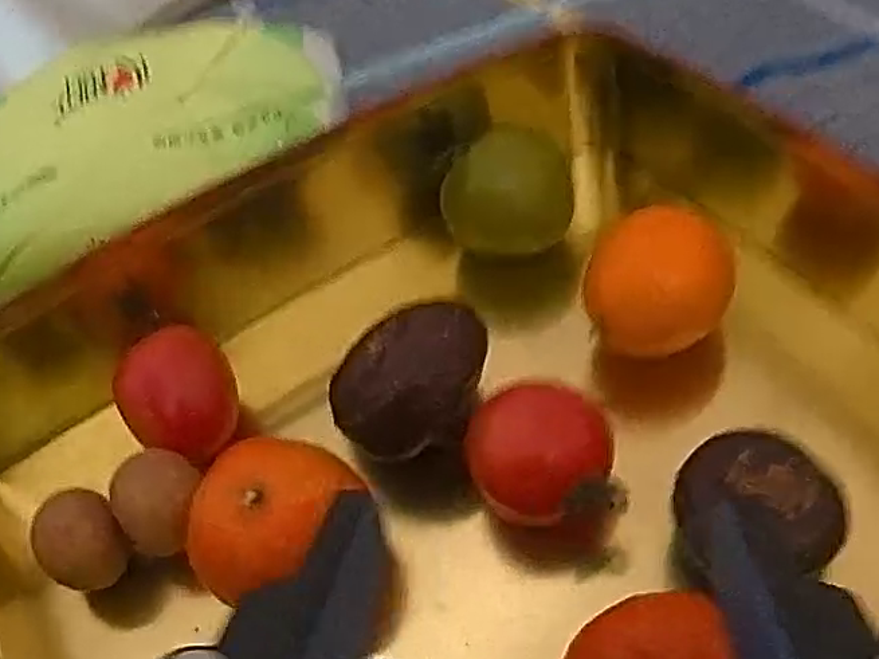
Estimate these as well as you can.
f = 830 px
breadth of the tangerine near column 662, row 266 = 36 mm
camera depth of the tangerine near column 662, row 266 = 193 mm
